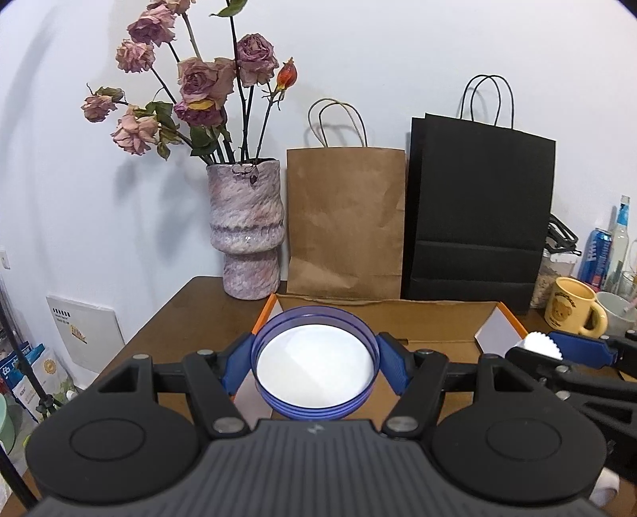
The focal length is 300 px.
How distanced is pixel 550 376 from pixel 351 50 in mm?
564

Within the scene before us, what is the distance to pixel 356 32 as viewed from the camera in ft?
1.392

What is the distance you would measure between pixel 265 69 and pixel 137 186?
18.10 inches

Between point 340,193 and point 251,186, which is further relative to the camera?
point 340,193

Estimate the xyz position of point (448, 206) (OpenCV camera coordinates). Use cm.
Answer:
(20.8, -9.2, 42.8)

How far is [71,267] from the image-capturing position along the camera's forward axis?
716mm

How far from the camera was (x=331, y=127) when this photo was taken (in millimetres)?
505

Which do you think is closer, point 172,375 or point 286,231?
point 172,375

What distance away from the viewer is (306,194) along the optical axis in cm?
51.3

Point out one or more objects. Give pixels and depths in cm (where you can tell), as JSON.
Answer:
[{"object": "yellow mug", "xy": [573, 312]}, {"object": "vase", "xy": [248, 229], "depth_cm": 46.7}]

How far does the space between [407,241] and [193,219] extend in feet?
1.456

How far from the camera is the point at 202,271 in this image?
2.146ft

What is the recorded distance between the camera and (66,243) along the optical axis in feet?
2.242

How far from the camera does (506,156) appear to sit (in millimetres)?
383

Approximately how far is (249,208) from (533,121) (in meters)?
0.588

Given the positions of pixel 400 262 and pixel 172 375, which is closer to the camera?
pixel 172 375

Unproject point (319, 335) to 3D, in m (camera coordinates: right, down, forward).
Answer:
(0.002, 0.036, 0.149)

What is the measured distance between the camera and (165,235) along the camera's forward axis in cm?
63.1
